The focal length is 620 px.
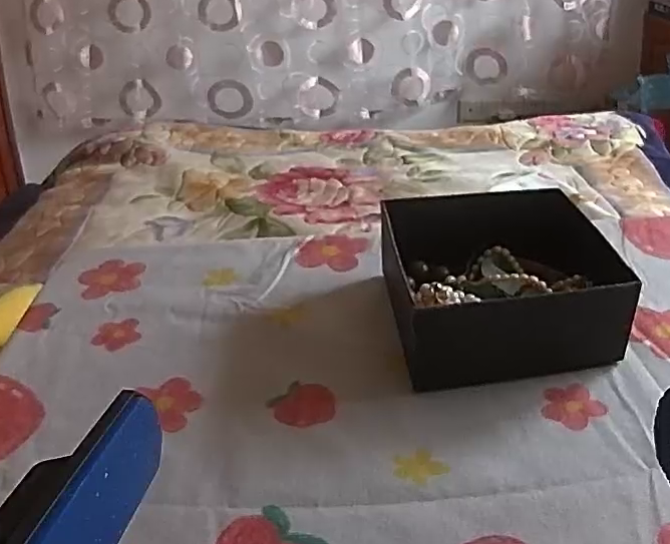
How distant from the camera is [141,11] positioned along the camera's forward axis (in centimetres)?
192.9

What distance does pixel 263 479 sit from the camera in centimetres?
28.1

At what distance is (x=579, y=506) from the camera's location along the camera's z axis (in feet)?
0.818

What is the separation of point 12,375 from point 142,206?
2.620ft

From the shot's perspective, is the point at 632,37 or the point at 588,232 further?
the point at 632,37

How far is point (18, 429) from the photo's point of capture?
1.018ft

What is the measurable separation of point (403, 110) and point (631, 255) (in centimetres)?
184.0

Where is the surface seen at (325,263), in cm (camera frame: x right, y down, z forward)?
(-0.7, -0.6, 44.7)

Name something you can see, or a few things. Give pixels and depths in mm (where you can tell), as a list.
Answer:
- black box (512, 290)
- floral quilt (311, 179): 1252 mm
- bed (411, 540): 246 mm

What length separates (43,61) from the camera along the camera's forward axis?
1.979 metres

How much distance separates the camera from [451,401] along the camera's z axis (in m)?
0.319

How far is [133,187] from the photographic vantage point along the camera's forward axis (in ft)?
3.857

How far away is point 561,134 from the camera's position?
54.06 inches

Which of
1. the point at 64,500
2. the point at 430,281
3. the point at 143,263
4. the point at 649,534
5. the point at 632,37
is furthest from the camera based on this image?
the point at 632,37

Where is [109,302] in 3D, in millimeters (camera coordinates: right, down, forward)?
(-161, 23, 420)

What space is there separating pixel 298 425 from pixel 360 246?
0.187 m

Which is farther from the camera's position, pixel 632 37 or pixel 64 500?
pixel 632 37

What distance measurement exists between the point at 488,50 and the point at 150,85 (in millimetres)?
1222
